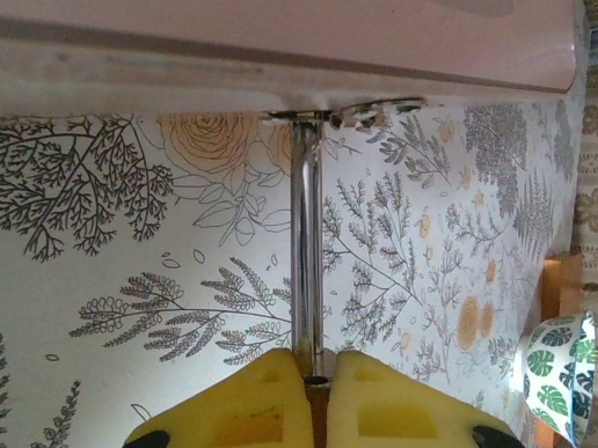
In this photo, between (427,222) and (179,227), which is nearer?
(179,227)

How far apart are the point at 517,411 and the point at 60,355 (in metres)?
0.457

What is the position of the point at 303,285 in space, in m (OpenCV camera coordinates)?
(0.001, 0.012, 0.086)

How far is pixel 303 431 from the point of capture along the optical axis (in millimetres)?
64

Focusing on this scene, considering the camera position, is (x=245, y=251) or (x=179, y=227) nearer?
(x=179, y=227)

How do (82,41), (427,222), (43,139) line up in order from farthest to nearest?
(427,222), (43,139), (82,41)

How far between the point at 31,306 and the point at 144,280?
30mm

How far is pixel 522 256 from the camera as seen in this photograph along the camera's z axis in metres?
0.424

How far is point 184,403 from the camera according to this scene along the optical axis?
2.88 inches

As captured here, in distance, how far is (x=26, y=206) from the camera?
0.356 ft

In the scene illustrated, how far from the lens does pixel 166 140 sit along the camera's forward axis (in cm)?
13.5

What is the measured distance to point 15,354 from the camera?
0.358 ft

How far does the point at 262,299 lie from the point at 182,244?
0.042m

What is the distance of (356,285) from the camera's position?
0.707 feet

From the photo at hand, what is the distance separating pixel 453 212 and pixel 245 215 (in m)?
0.183

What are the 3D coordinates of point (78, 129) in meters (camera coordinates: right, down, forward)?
(-0.056, -0.024, 0.116)

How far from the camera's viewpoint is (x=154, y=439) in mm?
63

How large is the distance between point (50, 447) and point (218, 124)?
102 millimetres

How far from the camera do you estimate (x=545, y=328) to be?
41.1cm

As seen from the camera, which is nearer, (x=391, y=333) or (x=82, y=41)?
(x=82, y=41)

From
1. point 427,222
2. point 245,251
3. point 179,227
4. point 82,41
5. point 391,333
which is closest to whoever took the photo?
point 82,41

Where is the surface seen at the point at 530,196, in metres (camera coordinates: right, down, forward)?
(0.227, -0.027, 0.434)

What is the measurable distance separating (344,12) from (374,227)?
176 millimetres
